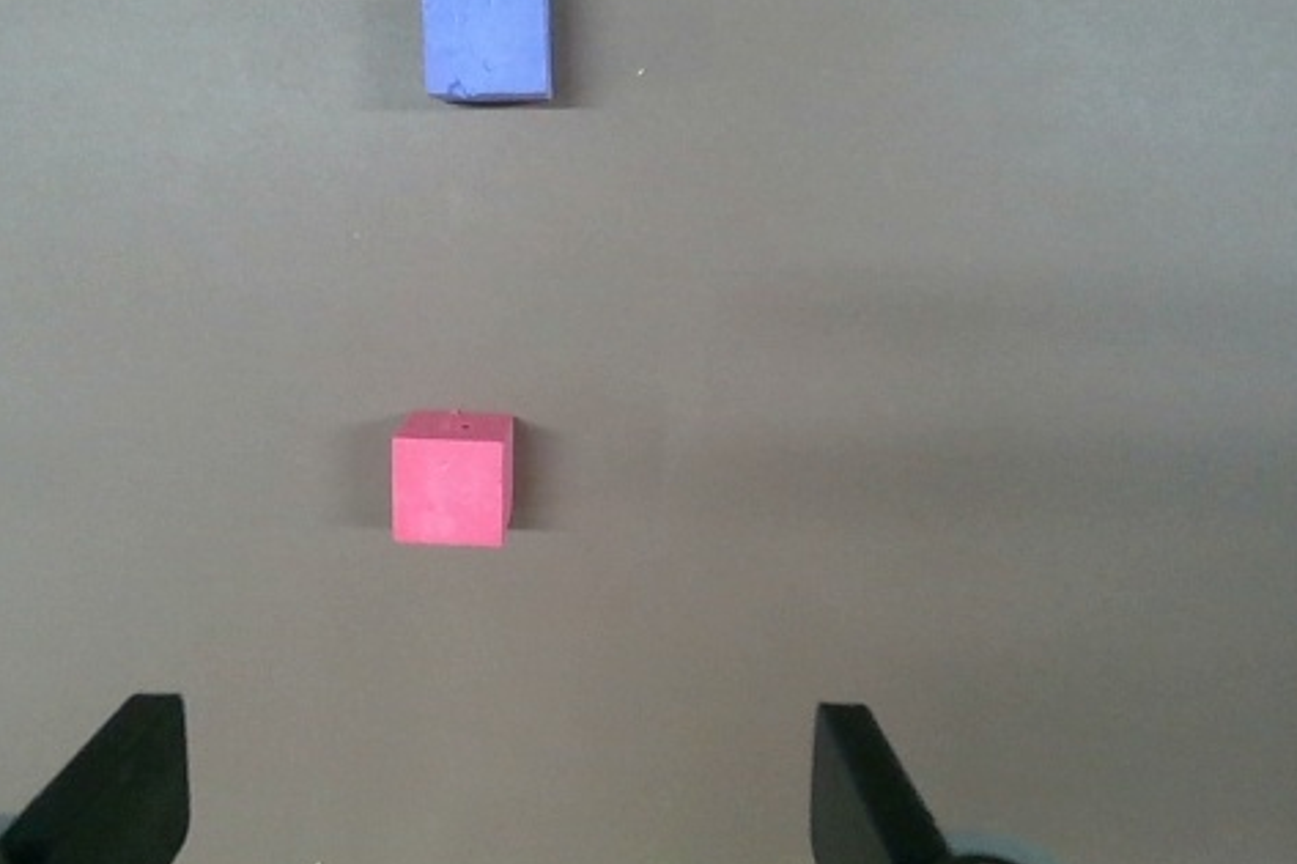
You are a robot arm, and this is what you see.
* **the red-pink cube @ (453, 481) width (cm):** 6.6
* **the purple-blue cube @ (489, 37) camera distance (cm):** 52.9
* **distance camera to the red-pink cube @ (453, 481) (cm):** 57.0
